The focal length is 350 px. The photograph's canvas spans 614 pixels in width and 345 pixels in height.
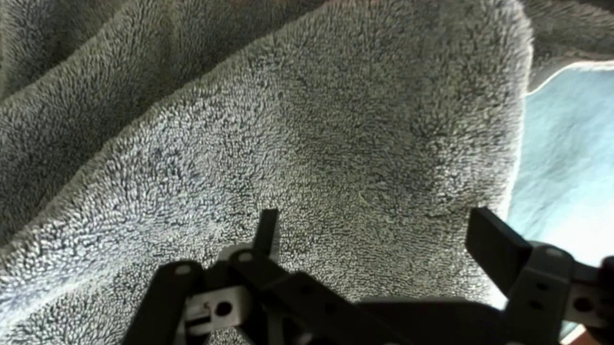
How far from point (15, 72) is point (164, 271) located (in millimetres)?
190

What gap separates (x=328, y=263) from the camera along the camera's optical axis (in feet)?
0.661

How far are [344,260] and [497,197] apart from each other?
87mm

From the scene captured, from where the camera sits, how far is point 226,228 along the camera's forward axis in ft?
0.623

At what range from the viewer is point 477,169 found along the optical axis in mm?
167

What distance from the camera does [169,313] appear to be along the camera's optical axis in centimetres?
8.9

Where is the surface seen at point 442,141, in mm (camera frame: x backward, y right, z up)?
(-165, 62, 16)

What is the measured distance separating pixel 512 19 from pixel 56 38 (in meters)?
0.245

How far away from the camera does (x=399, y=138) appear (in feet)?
0.581

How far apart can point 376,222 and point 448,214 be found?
37mm

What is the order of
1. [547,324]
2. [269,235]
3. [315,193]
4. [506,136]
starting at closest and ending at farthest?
[547,324]
[269,235]
[506,136]
[315,193]

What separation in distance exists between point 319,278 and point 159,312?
0.123 meters

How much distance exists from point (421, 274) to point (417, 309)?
0.111 metres

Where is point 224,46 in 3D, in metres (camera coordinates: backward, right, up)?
(-0.198, -0.048, 0.073)

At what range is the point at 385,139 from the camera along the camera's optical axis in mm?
181

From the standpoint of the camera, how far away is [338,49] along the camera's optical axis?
174 millimetres

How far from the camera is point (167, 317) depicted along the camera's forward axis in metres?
0.088

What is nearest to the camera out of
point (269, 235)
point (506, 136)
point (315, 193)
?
point (269, 235)

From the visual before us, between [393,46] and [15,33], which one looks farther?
[15,33]

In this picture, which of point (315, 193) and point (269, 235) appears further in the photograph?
point (315, 193)

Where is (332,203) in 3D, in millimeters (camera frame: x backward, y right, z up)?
(-197, 13, -16)

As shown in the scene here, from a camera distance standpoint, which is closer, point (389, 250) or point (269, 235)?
point (269, 235)

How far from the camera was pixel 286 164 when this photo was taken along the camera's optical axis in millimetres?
191
